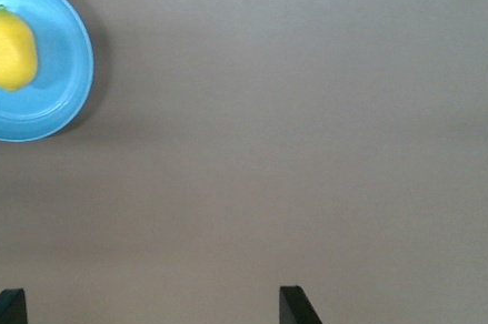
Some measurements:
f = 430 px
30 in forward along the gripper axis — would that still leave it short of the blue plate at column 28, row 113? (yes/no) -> no
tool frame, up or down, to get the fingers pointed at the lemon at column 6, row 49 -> up
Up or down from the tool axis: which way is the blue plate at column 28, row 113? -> up
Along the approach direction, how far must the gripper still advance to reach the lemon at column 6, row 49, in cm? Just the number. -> 30
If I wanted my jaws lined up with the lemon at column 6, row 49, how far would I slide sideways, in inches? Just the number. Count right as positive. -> -7
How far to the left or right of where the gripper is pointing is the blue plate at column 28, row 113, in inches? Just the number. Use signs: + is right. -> -7
